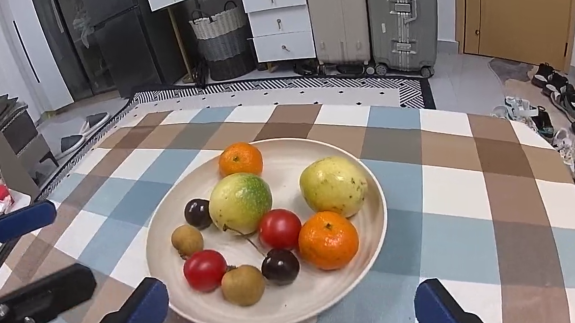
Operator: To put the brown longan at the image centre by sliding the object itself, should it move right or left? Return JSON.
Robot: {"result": "right"}
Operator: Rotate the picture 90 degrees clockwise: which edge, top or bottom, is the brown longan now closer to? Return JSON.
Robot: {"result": "top"}
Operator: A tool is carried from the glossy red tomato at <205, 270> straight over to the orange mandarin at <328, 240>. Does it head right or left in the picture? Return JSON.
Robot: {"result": "right"}
